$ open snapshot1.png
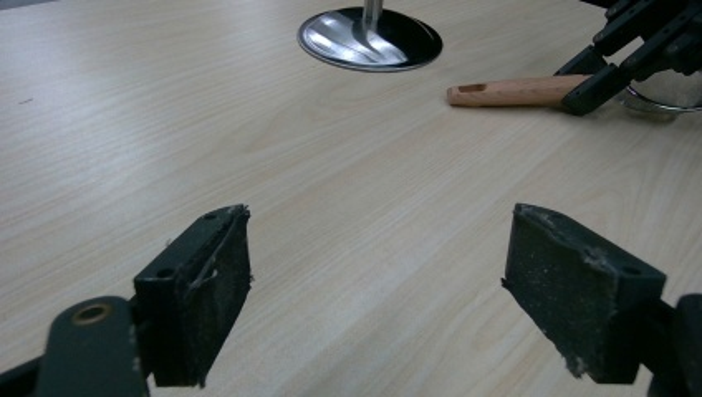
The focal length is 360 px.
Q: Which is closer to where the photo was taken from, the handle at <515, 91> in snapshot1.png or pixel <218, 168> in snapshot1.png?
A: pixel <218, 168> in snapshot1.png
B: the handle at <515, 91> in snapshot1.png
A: A
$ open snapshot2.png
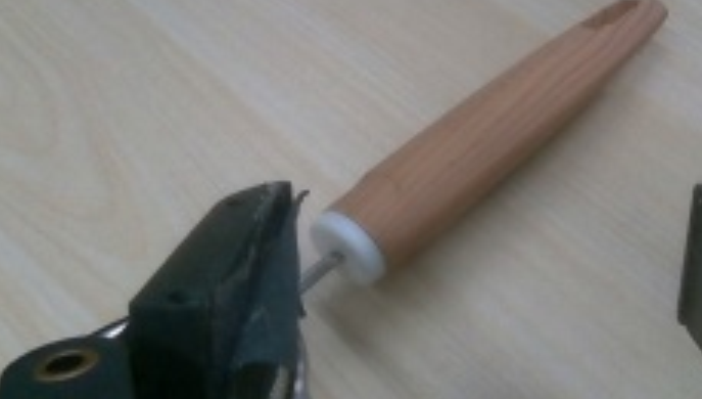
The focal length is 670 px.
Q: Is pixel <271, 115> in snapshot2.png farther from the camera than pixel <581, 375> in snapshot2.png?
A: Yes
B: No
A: A
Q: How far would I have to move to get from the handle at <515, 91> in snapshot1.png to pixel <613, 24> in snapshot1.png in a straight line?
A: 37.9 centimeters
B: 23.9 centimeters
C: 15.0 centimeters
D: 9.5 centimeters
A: D
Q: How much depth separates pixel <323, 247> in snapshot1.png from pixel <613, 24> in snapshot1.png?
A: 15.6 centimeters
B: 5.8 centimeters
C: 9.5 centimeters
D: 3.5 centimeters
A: C
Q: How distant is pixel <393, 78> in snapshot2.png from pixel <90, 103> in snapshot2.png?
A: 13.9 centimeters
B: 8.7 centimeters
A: B
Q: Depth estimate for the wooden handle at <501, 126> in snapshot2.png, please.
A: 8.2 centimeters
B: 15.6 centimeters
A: B
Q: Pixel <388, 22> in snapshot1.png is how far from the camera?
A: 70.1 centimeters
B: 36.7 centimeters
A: B
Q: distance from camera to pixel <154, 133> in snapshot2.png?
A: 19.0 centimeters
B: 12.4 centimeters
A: A
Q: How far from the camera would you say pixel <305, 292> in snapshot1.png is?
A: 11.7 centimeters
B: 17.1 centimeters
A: B
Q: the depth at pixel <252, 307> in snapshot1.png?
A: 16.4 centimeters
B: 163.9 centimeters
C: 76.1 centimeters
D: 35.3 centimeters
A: A
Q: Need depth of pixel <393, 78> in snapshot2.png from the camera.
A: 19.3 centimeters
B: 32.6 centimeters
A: A
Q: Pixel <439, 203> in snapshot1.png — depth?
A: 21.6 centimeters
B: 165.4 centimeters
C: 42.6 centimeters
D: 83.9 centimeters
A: A
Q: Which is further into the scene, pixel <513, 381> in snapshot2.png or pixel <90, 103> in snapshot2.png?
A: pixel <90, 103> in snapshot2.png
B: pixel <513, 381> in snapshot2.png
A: A
